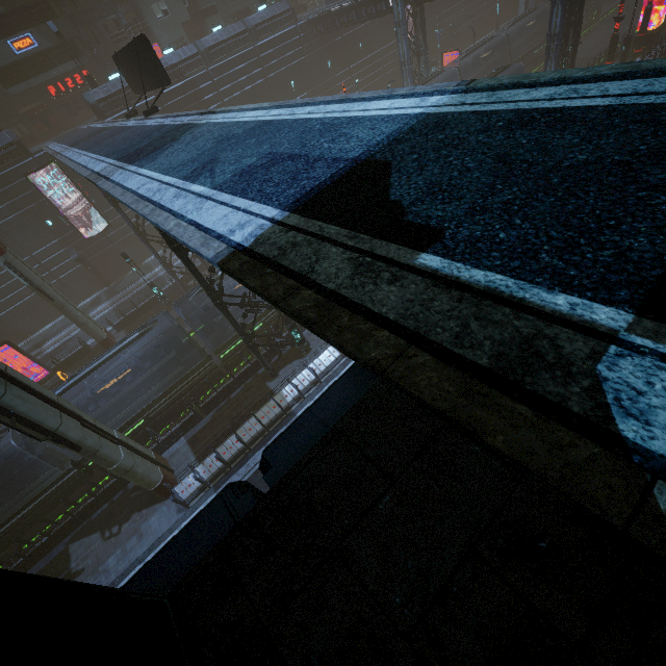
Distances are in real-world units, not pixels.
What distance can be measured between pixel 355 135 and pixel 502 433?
17.0ft

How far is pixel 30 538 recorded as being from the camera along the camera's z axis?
57.7 ft

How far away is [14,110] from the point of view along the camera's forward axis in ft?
114

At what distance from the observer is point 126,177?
29.0ft

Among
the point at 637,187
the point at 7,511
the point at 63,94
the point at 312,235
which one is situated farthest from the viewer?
the point at 63,94

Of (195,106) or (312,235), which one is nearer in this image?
(312,235)

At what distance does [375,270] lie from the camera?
284 centimetres

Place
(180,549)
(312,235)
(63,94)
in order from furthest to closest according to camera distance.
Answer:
(63,94) → (312,235) → (180,549)

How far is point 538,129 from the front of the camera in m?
3.57

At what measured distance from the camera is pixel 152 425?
1858cm

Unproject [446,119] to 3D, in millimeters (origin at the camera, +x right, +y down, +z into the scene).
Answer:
(1564, -2935, 4570)

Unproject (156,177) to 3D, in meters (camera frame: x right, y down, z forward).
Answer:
(-4.10, -3.62, 7.74)

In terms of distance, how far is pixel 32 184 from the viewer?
93.6 ft

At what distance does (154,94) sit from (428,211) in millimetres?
40225

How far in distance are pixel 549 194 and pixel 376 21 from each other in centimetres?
5561

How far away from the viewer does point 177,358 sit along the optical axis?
19.6 meters

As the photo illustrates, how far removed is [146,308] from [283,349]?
17105mm

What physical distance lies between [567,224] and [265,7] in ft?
164

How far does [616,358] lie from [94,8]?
175 ft

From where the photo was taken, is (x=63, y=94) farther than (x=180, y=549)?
Yes

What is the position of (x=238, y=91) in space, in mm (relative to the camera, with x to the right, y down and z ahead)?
(-10199, -26202, 36062)

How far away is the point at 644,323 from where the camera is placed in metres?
1.79

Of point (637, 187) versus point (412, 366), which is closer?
point (412, 366)
